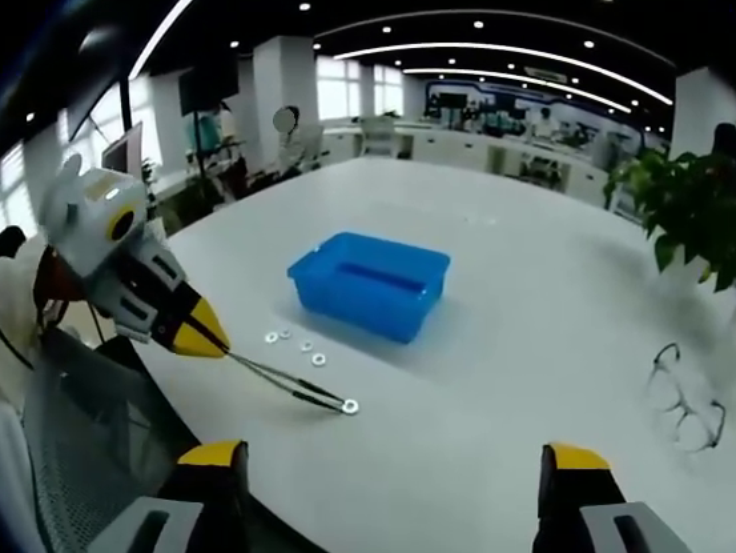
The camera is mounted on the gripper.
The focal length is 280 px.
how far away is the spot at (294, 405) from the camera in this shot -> 23.3 cm
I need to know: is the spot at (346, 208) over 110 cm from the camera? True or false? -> False
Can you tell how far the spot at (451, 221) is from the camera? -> 55.6 cm
